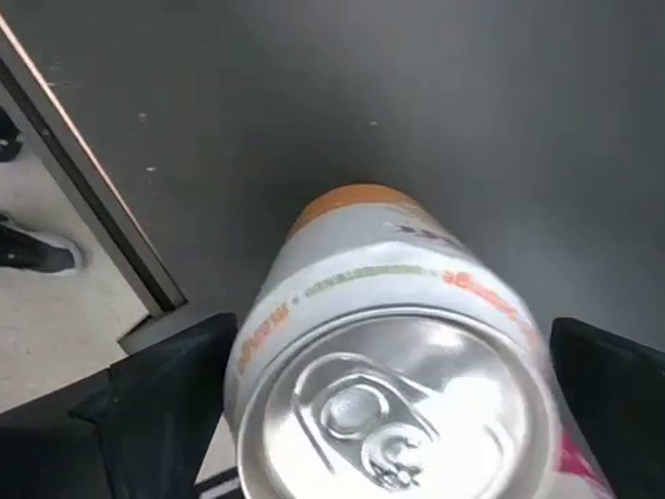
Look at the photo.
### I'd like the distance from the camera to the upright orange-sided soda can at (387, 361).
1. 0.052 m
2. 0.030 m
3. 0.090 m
3

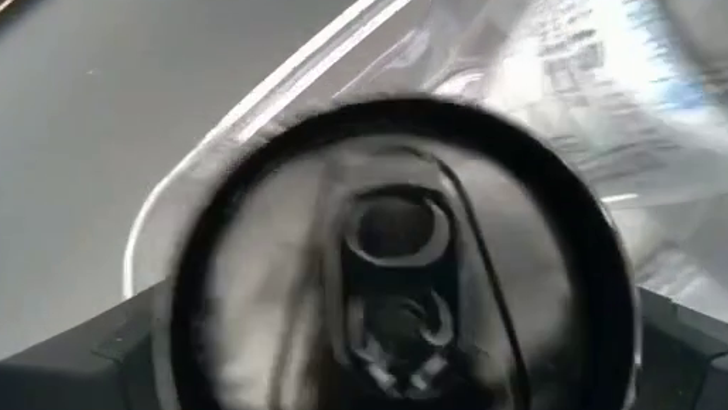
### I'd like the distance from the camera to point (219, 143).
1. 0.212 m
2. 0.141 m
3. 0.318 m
1

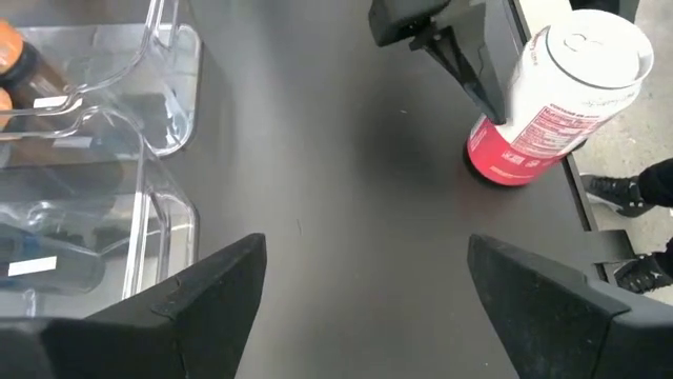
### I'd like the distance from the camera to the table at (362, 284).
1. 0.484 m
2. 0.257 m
2

